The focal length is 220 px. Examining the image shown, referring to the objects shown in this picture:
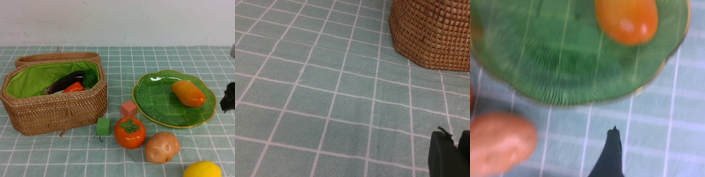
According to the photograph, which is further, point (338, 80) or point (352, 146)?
point (338, 80)

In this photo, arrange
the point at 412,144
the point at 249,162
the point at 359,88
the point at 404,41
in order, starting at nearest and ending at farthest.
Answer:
the point at 249,162
the point at 412,144
the point at 359,88
the point at 404,41

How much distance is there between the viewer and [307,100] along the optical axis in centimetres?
24.8

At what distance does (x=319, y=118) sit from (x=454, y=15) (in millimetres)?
205

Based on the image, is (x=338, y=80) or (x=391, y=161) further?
(x=338, y=80)

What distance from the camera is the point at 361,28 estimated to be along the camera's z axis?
378 mm

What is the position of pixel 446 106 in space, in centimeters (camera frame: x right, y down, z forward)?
(12.0, 2.4, 27.5)

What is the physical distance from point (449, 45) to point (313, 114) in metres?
0.202

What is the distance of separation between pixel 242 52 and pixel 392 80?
0.635ft

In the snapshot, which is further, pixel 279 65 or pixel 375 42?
pixel 375 42

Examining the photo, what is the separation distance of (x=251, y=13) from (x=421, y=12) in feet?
0.841

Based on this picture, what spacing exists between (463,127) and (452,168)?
20.3 cm

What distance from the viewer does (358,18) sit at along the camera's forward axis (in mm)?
402

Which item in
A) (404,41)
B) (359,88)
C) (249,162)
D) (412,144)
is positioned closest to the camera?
(249,162)

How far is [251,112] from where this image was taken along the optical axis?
0.744ft

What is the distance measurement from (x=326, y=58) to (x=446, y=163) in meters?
0.246

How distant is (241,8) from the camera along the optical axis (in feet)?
1.190

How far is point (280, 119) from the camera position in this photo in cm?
22.5

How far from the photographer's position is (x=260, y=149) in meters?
0.200

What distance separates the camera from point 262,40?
0.312 metres

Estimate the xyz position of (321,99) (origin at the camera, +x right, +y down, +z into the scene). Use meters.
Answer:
(-0.035, 0.013, 0.252)

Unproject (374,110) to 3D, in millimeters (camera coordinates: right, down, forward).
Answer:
(25, 25, 252)

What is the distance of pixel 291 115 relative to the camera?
0.231 m
